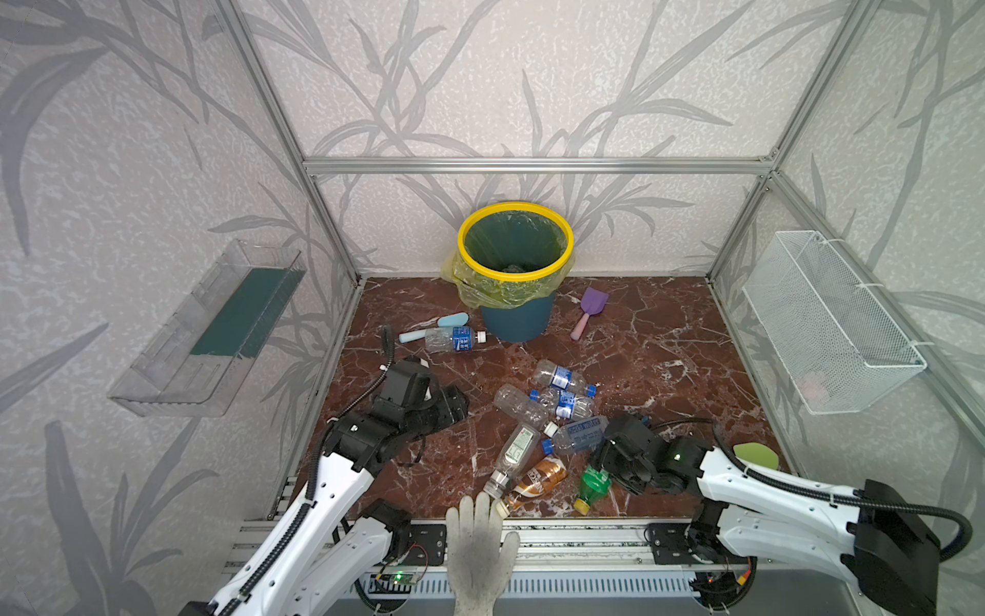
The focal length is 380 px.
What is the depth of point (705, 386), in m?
0.986
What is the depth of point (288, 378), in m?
0.936
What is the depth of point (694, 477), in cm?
56.3
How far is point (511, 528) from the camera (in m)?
0.780
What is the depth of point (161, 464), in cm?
60.4
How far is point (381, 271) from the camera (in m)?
1.275
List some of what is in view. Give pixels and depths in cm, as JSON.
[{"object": "clear ribbed bottle white cap", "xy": [505, 396], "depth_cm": 90.2}, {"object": "yellow plastic bin liner", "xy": [491, 270], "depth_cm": 82.5}, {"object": "white knit glove", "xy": [478, 555], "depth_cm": 73.6}, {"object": "aluminium frame crossbar", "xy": [311, 165], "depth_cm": 96.1}, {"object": "teal bin with yellow rim", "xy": [501, 241], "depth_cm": 102.3}, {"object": "purple toy shovel", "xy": [593, 302], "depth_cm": 116.6}]
